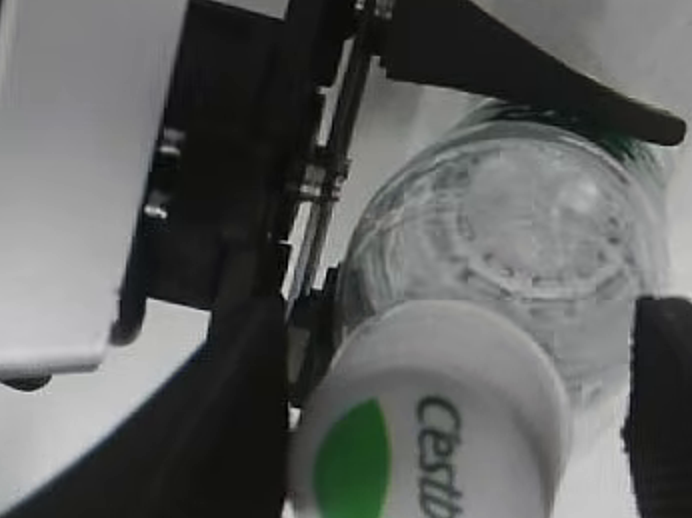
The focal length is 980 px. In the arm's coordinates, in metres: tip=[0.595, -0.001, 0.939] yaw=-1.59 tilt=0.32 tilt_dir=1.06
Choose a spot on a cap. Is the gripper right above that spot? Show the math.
Cap: at (451, 493)
Going straight down, the gripper lands at: (463, 373)
Gap right in the image ≈ 0.004 m
Gap up in the image ≈ -0.004 m
Image right, in the arm's axes = (cos(yaw), sin(yaw)) = (cos(-1.59), sin(-1.59)) = (-0.019, -1.000)
Image up, in the arm's axes = (-sin(yaw), cos(yaw)) = (1.000, -0.019)
Move = gap right × image right + gap up × image up = 0.004 × (-0.019, -1.000) + (-0.004) × (1.000, -0.019) = (-0.004, -0.004) m
New position = tip + move = (0.595, -0.001) + (-0.004, -0.004) = (0.591, -0.005) m
Distance to move = √((-0.004)² + (-0.004)²) = 0.006 m
Lined up (within 0.02 m)? 0.006 < 0.02, so yes
